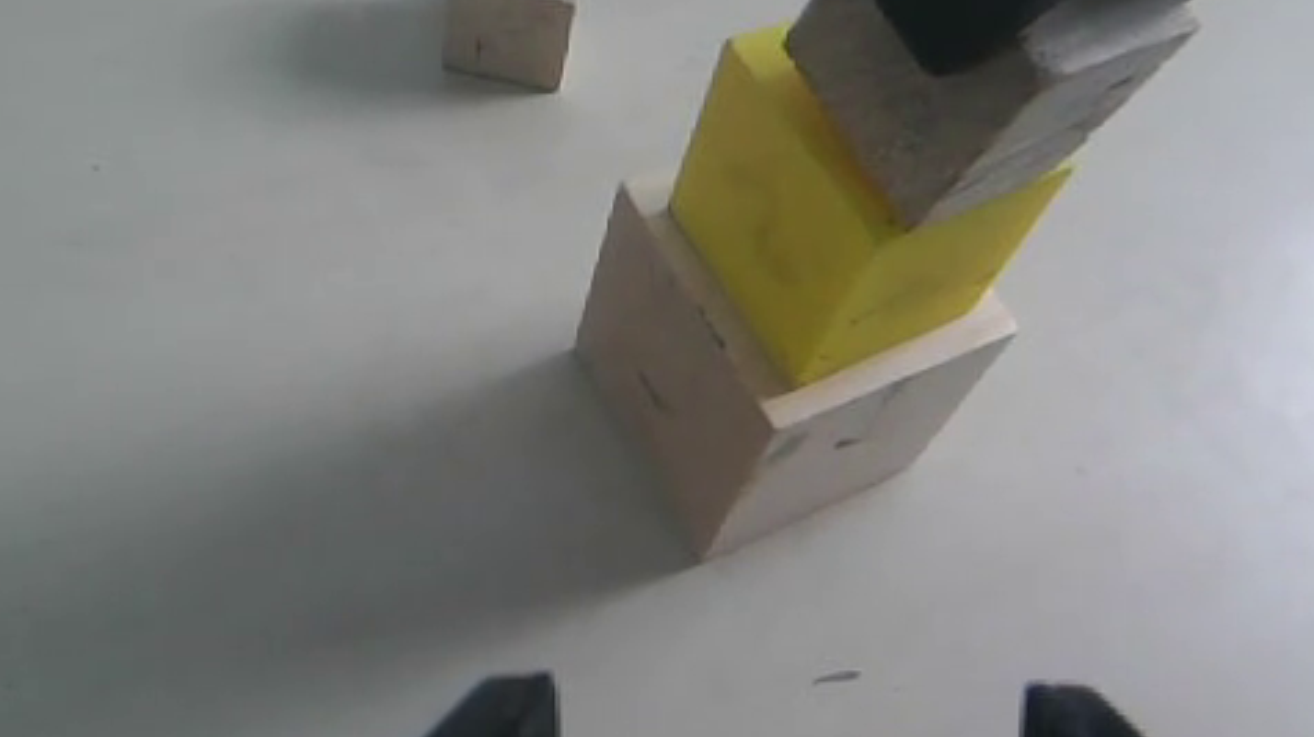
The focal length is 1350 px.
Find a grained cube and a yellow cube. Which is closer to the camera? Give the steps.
Grained cube: pixel (945, 142), depth ≈ 25.9 cm
Yellow cube: pixel (779, 211), depth ≈ 30.1 cm
Depths: 25.9 < 30.1
Closer to the camera: grained cube
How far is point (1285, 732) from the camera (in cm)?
40.9
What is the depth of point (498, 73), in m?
0.450
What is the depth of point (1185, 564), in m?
0.430
